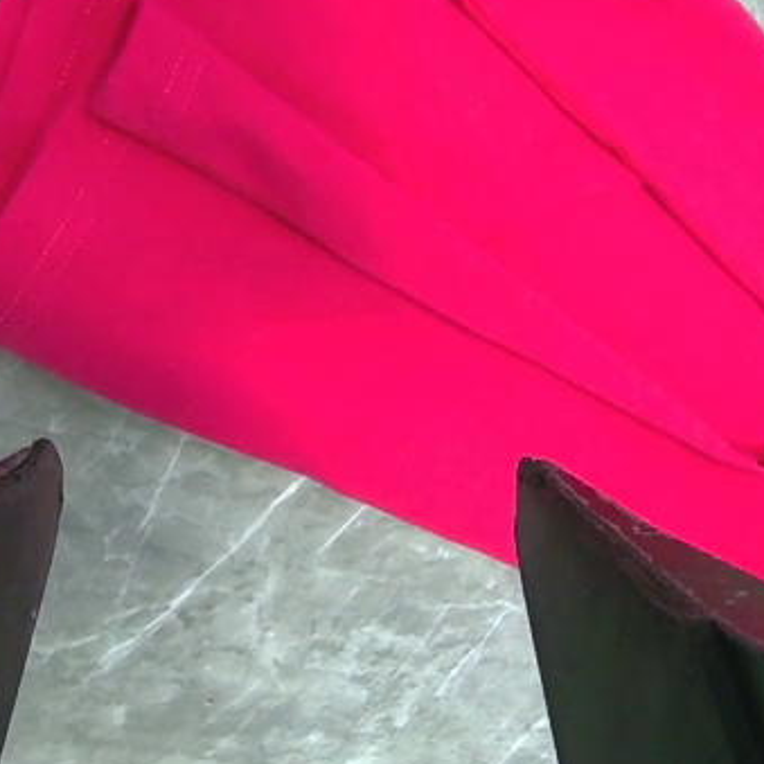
What about the cloth at pixel 377,154, within 7 cm of the jaw tips?
Answer: nope
